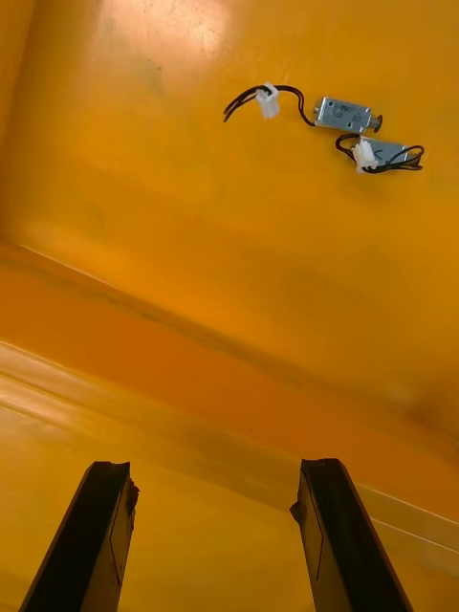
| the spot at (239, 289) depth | 195mm. |
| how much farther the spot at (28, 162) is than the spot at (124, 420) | 26mm. |
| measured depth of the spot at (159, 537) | 269mm. |
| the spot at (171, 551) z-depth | 274mm. |
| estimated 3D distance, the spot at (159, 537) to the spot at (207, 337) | 170mm. |
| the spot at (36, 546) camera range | 278mm. |
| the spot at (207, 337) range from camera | 203mm. |
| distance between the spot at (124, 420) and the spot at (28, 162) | 126mm. |
